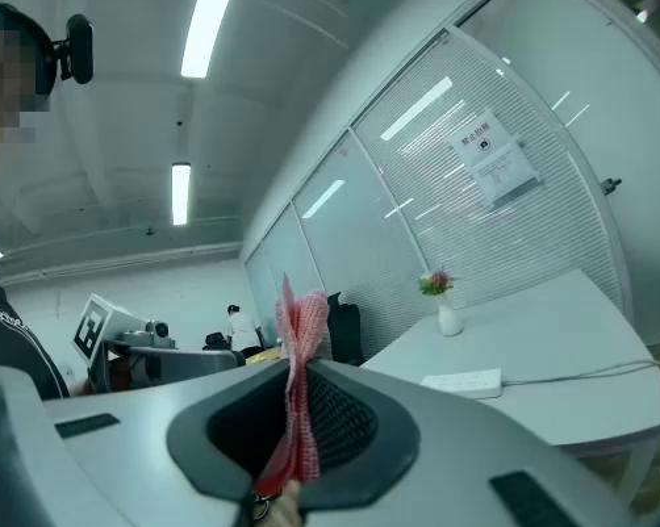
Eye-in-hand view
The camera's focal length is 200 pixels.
Query: I need the actual distance from point x=276, y=183 to point x=146, y=168, not the on-screen one. (Unit: metres) Answer in a sentence.
Result: The vector from point x=276, y=183 to point x=146, y=168 has a length of 1.98 m.
Query: Can you tell how far point x=167, y=217 is from the camera? (Unit: metres) Answer in a sentence.
Result: The depth of point x=167, y=217 is 2.98 m.
Query: If I drew a straight line from point x=264, y=316 to point x=121, y=283, how long would it be? (Unit: metres) Answer in a sentence.
Result: distance from point x=264, y=316 to point x=121, y=283 is roughly 2.96 m
Query: Any idea how far point x=346, y=256 is from point x=456, y=203? (Unit: metres) Answer in a sentence.
Result: Measured point to point, point x=346, y=256 and point x=456, y=203 are 1.05 m apart.
